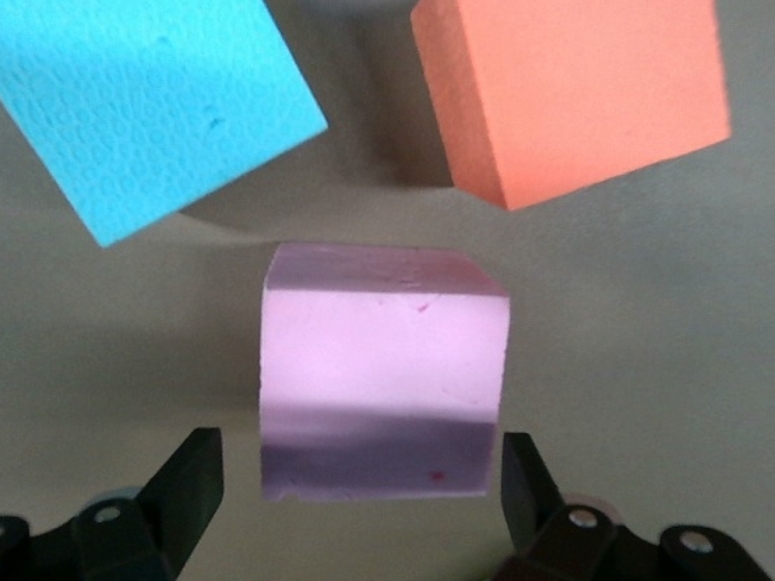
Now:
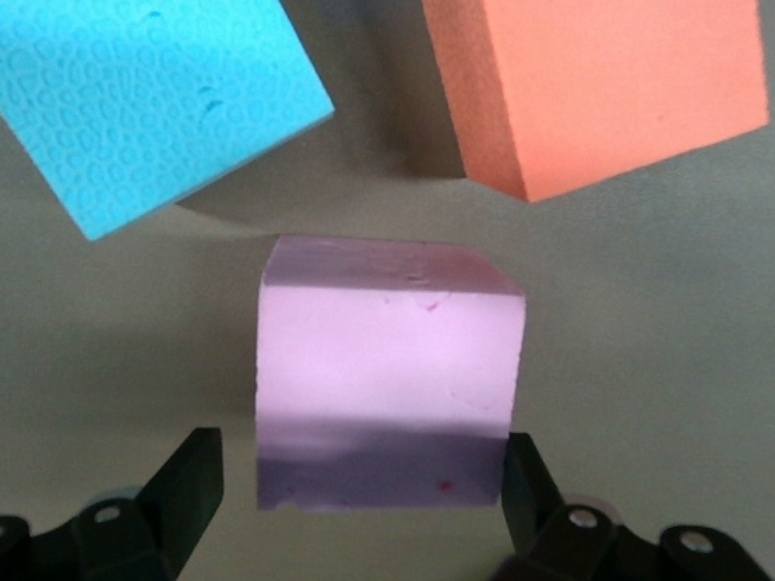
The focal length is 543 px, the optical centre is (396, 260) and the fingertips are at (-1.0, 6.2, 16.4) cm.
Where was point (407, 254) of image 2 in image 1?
[400, 259]
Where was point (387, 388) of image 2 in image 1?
[382, 384]
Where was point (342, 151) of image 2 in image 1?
[336, 162]
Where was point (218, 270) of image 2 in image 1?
[219, 274]
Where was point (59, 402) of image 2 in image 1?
[67, 401]
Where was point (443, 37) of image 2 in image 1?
[430, 55]
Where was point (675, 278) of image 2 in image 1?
[654, 281]
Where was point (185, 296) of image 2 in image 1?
[187, 299]
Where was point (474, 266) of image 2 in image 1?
[462, 269]
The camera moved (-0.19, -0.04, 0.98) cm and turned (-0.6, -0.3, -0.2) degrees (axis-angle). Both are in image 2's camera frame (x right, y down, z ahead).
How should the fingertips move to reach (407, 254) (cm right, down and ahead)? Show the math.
Match in image 1: (400, 259)
Lens distortion: small
With the camera's turn undone = (400, 259) rotated by (0.6, 0.3, 0.2) degrees = (403, 253)
Disparity in x = 403 - 407 = -4 px, too small to triangulate
Estimated depth: about 16.9 cm
Right of the camera = (x - centre x) * depth / focal length = (407 - 396) * 16.9 / 543 = 0.3 cm
Down from the camera = (y - centre y) * depth / focal length = (254 - 260) * 16.9 / 543 = -0.2 cm
Offset = (right, down, depth) - fingertips = (0.3, -0.2, 16.9) - (-1.0, 6.2, 16.4) = (1.3, -6.4, 0.5) cm
Between the fingers? no
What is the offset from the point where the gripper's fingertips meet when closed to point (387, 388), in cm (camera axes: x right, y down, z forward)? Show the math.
Match in image 1: (382, 384)
Lens distortion: small
With the camera's turn undone = (382, 384) rotated by (0.6, 0.3, 0.2) degrees = (384, 378)
Disparity in y = 378 - 388 = -10 px
Pixels from centre = 378 - 260 = 118 px
Depth = (focal length * move down - pixels from centre * move ahead) / disparity = (543 * (-0.04) - 118 * 0.98) / (-10) = (-21.72 - 115.64) / (-10) = -137.36 / (-10) = 13.7 cm
Right of the camera = (x - centre x) * depth / focal length = (387 - 396) * 13.7 / 543 = -0.2 cm
Down from the camera = (y - centre y) * depth / focal length = (388 - 260) * 13.7 / 543 = 3.2 cm
Offset = (right, down, depth) - fingertips = (-0.2, 3.2, 13.7) - (-1.0, 6.2, 16.4) = (0.8, -3.0, -2.7) cm
Between the fingers? no
